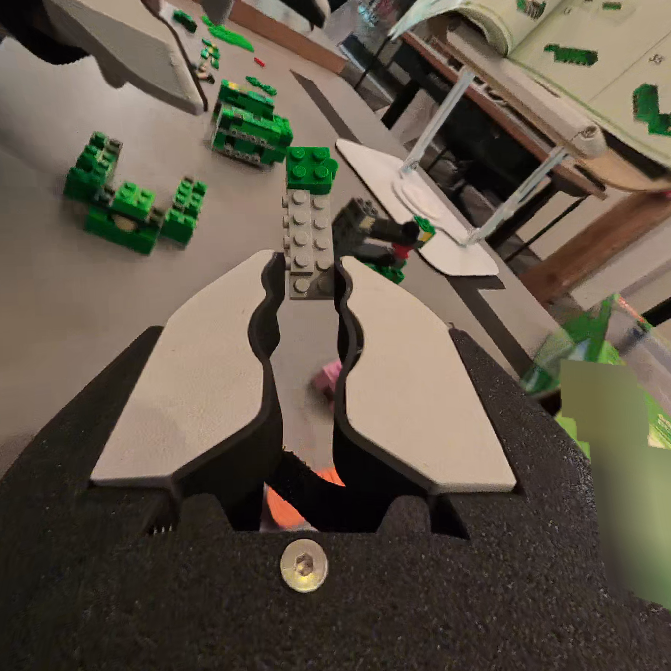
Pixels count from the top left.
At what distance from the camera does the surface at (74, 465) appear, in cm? 6.5 centimetres
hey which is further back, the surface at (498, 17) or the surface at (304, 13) the surface at (498, 17)
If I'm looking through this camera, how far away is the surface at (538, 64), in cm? 35.9 centimetres
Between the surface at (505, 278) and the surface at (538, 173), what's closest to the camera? the surface at (538, 173)
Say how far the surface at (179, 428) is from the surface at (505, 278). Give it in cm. 51.6 centimetres
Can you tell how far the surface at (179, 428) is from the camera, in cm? 7.1 centimetres
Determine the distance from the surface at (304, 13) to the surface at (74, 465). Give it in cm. 17.2 centimetres
